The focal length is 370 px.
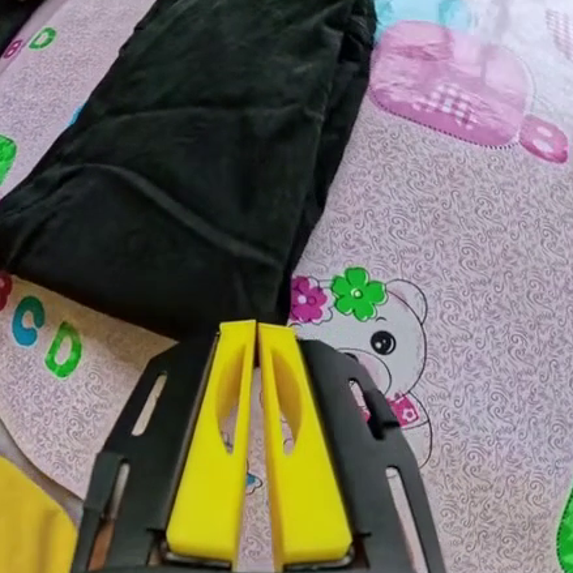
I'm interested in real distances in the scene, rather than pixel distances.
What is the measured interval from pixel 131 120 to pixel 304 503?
0.924 ft

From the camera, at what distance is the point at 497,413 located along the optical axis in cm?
20.1

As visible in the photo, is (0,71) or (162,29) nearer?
(162,29)

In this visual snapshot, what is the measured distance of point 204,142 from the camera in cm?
23.2

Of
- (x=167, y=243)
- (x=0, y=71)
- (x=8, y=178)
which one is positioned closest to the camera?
(x=167, y=243)

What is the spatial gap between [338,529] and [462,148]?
0.27 metres

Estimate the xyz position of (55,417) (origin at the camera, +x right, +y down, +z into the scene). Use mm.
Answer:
(-178, 98, 235)

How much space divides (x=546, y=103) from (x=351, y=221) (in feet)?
0.67

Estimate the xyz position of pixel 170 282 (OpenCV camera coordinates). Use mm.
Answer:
(-71, -3, 216)

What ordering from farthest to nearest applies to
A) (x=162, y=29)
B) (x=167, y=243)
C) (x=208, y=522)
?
(x=162, y=29) → (x=167, y=243) → (x=208, y=522)

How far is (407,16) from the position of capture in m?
0.29

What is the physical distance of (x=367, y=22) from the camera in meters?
0.26

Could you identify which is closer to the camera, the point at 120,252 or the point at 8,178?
the point at 120,252

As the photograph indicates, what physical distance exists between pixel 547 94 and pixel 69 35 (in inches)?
21.46

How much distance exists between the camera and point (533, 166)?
9.19 inches

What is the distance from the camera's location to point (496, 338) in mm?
213

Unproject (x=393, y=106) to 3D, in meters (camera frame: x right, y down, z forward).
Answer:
(0.084, -0.141, 0.264)

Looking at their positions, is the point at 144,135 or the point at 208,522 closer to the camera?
the point at 208,522

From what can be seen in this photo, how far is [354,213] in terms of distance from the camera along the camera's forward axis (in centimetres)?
24.8

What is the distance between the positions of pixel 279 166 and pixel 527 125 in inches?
7.99

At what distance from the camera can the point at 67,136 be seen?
0.874ft

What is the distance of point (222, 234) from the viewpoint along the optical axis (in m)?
0.22

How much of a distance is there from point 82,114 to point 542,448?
43.3cm
